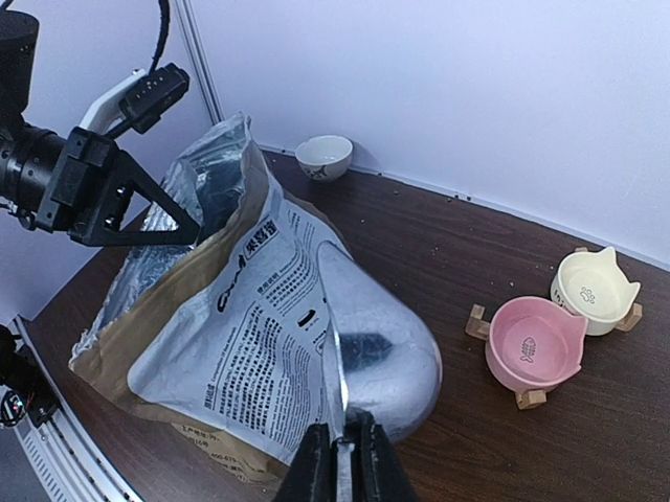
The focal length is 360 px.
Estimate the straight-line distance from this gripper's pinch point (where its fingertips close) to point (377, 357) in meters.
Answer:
0.026

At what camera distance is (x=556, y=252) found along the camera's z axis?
53.6 cm

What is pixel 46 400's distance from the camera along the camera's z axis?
1.357 feet

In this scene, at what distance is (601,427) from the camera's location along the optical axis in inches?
12.94

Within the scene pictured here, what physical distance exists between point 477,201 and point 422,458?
1.599 feet

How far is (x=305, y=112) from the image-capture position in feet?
2.484

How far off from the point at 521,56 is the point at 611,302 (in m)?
0.399

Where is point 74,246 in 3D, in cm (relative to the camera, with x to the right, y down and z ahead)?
(-58.6, -0.6, 63.3)

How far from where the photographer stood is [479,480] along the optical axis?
32.3cm

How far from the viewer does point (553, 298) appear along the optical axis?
1.472 ft

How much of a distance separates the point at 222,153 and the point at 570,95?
51.4 centimetres

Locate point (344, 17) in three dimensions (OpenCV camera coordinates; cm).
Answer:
(0.8, -42.1, 55.1)

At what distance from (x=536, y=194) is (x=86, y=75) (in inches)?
36.99

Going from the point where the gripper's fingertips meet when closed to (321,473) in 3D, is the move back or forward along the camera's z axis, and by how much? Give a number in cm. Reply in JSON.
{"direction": "back", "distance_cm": 2.6}

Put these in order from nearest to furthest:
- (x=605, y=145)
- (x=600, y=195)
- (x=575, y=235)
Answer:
(x=605, y=145), (x=600, y=195), (x=575, y=235)

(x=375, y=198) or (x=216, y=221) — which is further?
(x=375, y=198)

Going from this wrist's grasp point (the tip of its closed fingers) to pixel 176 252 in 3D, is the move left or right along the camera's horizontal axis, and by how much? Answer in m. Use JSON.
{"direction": "left", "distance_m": 0.115}

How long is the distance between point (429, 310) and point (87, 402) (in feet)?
1.821

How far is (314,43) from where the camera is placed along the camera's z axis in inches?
24.49

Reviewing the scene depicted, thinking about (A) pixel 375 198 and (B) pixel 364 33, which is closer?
(B) pixel 364 33

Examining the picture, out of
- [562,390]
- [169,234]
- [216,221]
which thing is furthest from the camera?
[562,390]

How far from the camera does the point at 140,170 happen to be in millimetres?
205

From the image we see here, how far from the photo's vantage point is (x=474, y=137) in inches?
23.16

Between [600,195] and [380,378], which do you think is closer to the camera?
[380,378]

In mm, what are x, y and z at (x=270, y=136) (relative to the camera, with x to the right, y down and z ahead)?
(-179, -288, 870)

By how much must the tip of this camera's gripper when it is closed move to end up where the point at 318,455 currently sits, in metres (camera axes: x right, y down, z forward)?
(-0.007, -0.007, -0.021)

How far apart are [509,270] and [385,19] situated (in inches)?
18.45
